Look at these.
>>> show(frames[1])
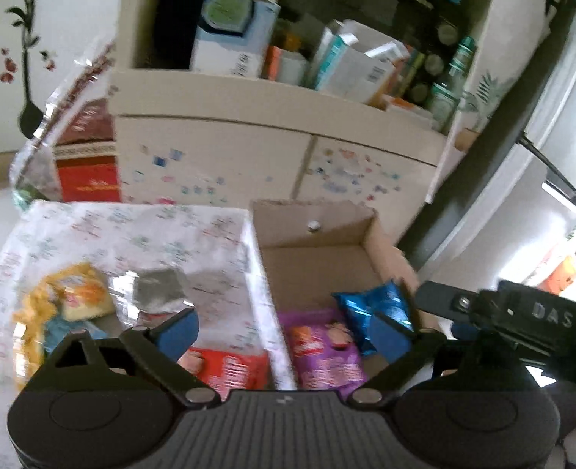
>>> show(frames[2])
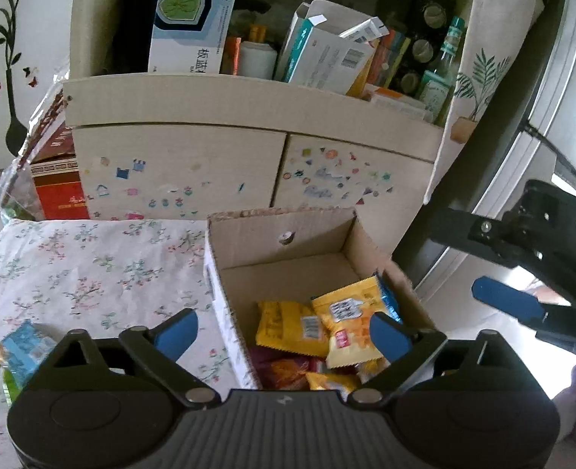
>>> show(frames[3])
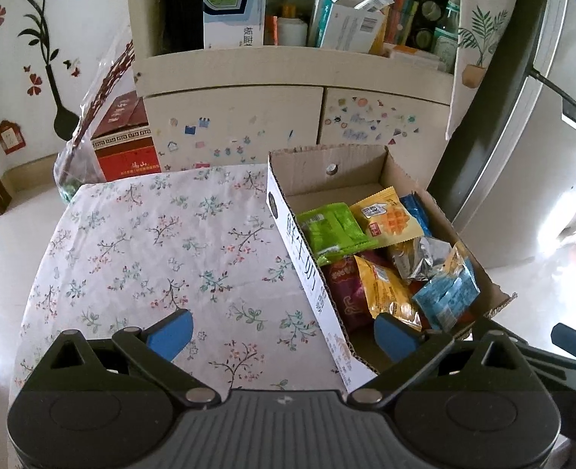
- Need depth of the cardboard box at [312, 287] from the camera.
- ~27.1 cm
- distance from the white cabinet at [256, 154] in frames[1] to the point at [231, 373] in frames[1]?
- ~26.4 cm
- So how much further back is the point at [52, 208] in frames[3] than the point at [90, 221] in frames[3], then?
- ~38.8 cm
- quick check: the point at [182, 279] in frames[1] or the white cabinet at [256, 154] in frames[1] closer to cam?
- The point at [182, 279] in frames[1]
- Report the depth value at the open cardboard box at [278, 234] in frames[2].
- ~31.2 cm
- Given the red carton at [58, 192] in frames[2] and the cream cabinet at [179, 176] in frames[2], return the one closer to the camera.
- The cream cabinet
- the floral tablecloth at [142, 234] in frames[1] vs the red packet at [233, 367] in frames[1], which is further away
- The floral tablecloth
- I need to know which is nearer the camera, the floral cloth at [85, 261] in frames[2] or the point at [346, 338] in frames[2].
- The point at [346, 338] in frames[2]
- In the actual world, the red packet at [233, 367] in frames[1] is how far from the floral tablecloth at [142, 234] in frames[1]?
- ~21.5 cm
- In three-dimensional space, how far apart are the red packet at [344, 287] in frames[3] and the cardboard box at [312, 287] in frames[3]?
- ~3.2 cm
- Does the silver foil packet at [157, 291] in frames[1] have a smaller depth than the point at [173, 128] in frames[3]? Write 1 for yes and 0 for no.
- 1
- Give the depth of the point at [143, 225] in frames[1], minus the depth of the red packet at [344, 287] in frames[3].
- 8.7 cm
